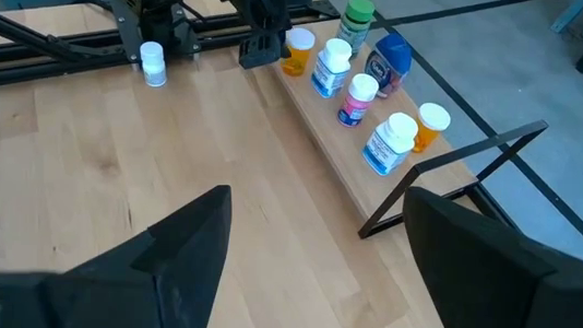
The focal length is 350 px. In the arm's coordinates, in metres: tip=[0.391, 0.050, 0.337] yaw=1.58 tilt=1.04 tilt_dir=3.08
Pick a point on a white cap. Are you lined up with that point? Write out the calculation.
White cap: pixel (430, 124)
Going straight down, the gripper lands: below the image
Error right in the image ≈ 0.228 m
Error up in the image ≈ 0.281 m
Image right, in the arm's axes = (cos(yaw), sin(yaw)) = (cos(1.58), sin(1.58)) = (-0.009, 1.000)
Image up, in the arm's axes = (-sin(yaw), cos(yaw)) = (-1.000, -0.009)
Move = error right * image right + error up * image up = 0.228 * (-0.009, 1.000) + 0.281 * (-1.000, -0.009) = (-0.283, 0.225) m
Goal = tip + move = (0.391, 0.050) + (-0.283, 0.225) = (0.108, 0.275) m
Distance to move = sqrt((-0.283)^2 + 0.225^2) = 0.362 m
Lined up (within 0.02 m)? 0.362 >= 0.02, so no
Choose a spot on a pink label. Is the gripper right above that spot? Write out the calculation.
Pink label: pixel (356, 102)
Going straight down, the gripper lands: below the image
Error right in the image ≈ 0.125 m
Error up in the image ≈ 0.313 m
Image right, in the arm's axes = (cos(yaw), sin(yaw)) = (cos(1.58), sin(1.58)) = (-0.009, 1.000)
Image up, in the arm's axes = (-sin(yaw), cos(yaw)) = (-1.000, -0.009)
Move = error right * image right + error up * image up = 0.125 * (-0.009, 1.000) + 0.313 * (-1.000, -0.009) = (-0.314, 0.122) m
Goal = tip + move = (0.391, 0.050) + (-0.314, 0.122) = (0.077, 0.172) m
Distance to move = sqrt((-0.314)^2 + 0.122^2) = 0.337 m
Lined up (within 0.02 m)? 0.337 >= 0.02, so no
